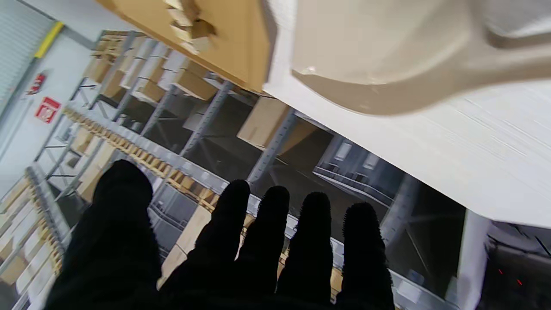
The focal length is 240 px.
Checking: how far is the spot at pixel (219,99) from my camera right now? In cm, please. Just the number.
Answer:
73.6
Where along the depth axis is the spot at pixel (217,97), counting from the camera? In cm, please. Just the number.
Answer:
74.0
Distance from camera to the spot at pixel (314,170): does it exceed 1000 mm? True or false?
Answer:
False
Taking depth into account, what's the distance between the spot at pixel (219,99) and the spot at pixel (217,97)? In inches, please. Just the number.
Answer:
0.5
